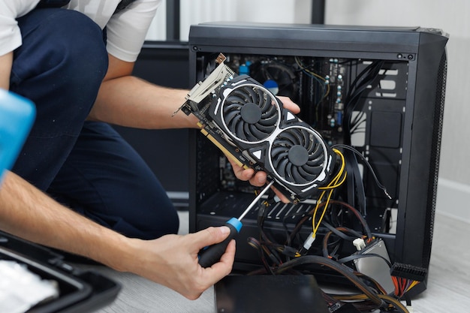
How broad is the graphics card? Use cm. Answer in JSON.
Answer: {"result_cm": 11}
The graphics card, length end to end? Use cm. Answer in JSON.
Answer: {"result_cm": 25}
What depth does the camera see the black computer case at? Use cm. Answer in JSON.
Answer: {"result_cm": 172}
